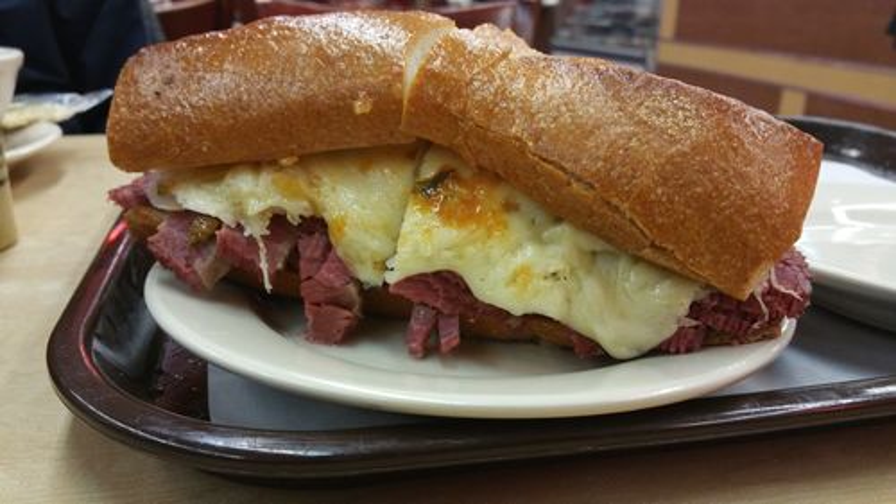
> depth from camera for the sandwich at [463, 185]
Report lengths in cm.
Approx. 41.6cm
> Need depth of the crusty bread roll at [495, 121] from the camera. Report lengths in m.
Approx. 0.404m
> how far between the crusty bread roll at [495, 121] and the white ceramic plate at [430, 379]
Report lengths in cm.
Approx. 9.5cm
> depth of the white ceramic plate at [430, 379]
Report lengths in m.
Approx. 0.374m
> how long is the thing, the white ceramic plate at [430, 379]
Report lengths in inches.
Approx. 8.1in
